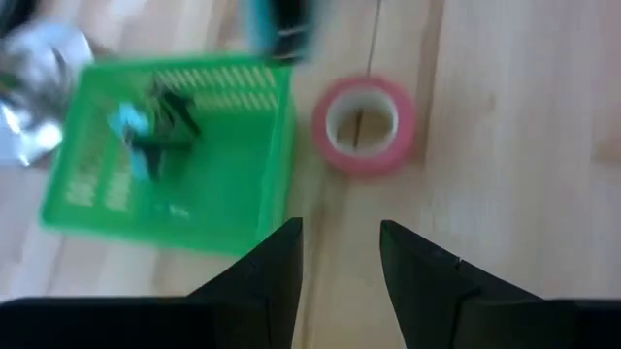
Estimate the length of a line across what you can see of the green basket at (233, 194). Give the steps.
Actual size ≈ 11.1 cm
Edge pixels: (157, 245), (183, 56)
Size in pixels = √((183 − 157)² + (245 − 56)²) = 191 px
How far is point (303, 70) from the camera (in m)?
0.232
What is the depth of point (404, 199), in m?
0.194
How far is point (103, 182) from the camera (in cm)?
22.2
